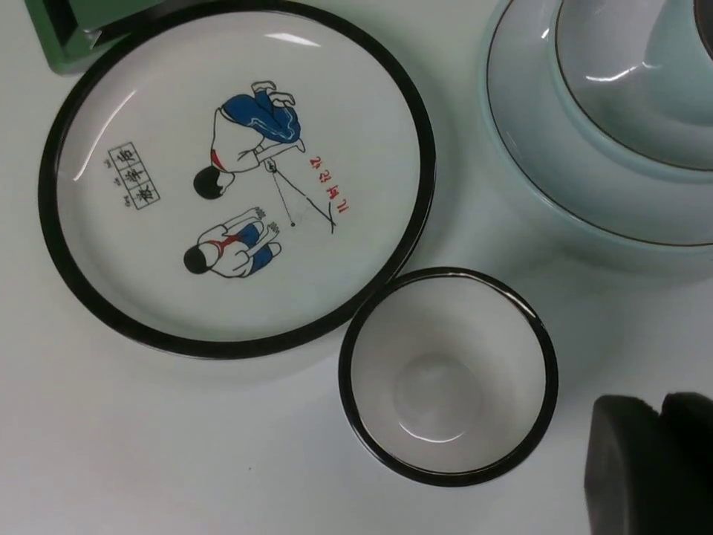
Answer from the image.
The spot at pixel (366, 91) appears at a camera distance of 34.3 cm.
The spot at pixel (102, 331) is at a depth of 32.5 cm.
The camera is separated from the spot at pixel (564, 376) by 30.4 cm.
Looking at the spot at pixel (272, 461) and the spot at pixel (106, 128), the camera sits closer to the spot at pixel (272, 461).
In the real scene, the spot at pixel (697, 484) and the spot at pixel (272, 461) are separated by 23.5 cm, point to point.
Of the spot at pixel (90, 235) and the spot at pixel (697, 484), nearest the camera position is the spot at pixel (697, 484).
